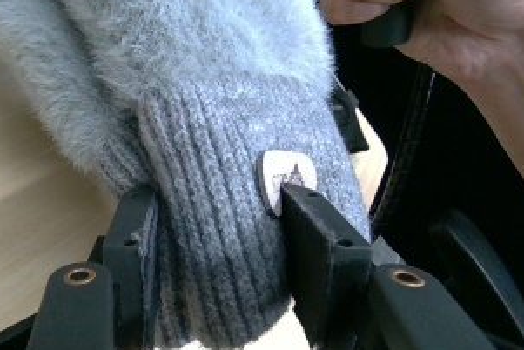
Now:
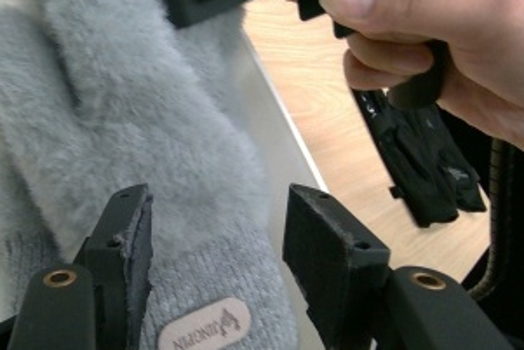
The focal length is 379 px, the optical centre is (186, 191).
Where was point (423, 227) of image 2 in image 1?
hidden
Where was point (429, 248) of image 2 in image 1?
hidden
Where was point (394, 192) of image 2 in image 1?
hidden
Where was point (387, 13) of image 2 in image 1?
out of view
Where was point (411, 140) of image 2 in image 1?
hidden
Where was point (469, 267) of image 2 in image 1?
hidden
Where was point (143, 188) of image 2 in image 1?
moved
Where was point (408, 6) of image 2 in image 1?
out of view
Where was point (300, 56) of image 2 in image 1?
out of view
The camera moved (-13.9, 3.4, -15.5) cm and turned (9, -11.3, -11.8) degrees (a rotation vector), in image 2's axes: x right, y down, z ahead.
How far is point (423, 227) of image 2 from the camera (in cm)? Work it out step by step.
Same point in image 1: hidden, so can't triangulate
Estimated depth: about 40.3 cm
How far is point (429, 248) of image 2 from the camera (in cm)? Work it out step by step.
Same point in image 1: hidden, so can't triangulate
Estimated depth: about 39.8 cm
